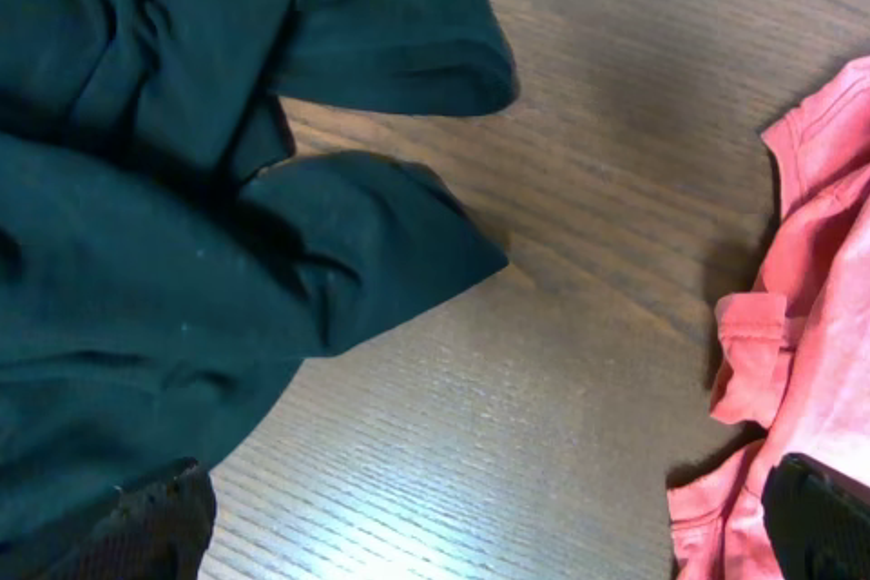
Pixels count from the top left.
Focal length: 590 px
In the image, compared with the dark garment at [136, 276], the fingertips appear lower.
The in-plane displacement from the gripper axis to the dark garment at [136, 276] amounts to 14.6 cm to the left and 3.3 cm down.
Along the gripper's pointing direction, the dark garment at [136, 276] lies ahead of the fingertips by 14.7 cm.
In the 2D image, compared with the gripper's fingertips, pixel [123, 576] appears lower.
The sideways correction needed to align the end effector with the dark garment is 14.6 cm to the left.
